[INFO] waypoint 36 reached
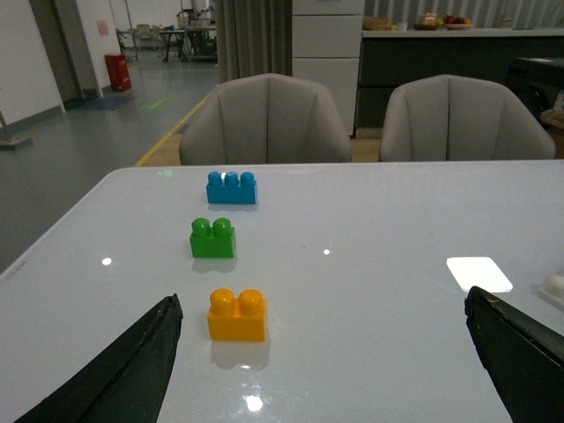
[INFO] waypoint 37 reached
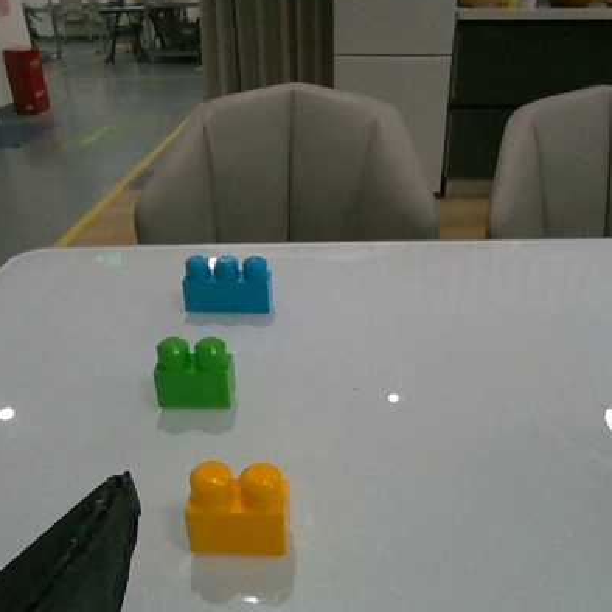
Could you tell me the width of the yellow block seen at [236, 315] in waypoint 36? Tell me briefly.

Around 6.4 cm, I'd say.

